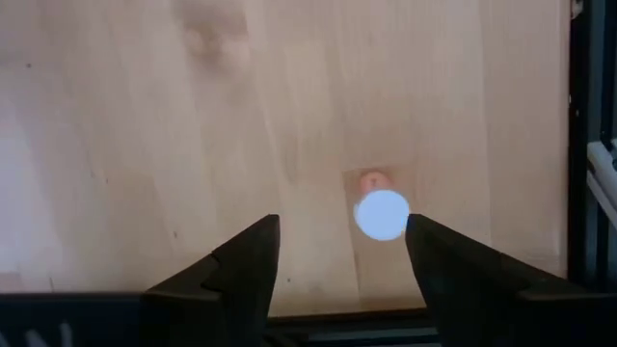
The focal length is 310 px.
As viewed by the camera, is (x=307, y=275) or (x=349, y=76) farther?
(x=307, y=275)

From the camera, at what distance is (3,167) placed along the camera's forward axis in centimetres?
22.8

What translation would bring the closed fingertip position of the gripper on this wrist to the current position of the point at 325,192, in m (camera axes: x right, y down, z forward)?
(0.000, -0.009, 0.103)

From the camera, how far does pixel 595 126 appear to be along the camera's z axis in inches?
7.37

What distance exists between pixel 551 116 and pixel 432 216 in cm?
9.6

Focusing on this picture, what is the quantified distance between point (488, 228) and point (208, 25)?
0.227 m

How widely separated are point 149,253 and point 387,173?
0.182 metres

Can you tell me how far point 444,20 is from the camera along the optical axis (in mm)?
188

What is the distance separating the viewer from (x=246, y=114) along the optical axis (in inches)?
8.15

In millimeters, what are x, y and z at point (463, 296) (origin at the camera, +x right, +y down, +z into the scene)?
(33, 26, 68)

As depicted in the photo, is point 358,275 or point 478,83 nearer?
point 478,83

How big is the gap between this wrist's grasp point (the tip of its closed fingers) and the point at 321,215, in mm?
107

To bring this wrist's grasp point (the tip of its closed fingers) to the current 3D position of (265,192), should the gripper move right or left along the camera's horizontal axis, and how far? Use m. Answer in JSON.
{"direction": "left", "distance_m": 0.041}

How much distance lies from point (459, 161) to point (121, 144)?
0.755ft

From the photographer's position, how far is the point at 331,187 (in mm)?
212

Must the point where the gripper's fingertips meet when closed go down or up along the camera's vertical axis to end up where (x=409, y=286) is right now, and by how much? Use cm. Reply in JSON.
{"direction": "down", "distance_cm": 5.9}

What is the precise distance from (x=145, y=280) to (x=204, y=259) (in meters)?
0.200

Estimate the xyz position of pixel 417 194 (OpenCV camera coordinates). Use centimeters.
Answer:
(7.1, 1.2, 20.8)

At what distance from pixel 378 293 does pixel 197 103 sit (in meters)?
0.182

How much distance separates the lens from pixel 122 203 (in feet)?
0.741

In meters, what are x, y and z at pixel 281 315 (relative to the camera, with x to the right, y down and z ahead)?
(-0.022, 0.104, 0.232)

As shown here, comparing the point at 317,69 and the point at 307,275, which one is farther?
the point at 307,275

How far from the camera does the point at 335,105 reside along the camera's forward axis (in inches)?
7.94

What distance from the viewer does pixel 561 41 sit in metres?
0.185

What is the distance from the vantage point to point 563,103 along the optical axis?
0.629ft
